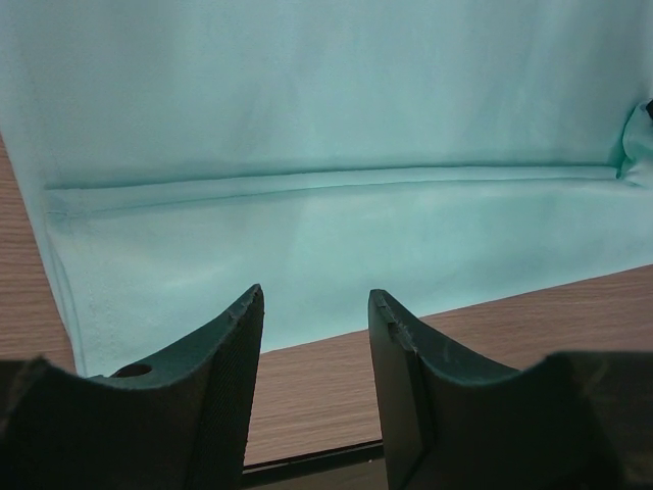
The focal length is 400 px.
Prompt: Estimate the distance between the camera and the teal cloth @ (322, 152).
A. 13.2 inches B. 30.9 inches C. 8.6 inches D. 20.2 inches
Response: C. 8.6 inches

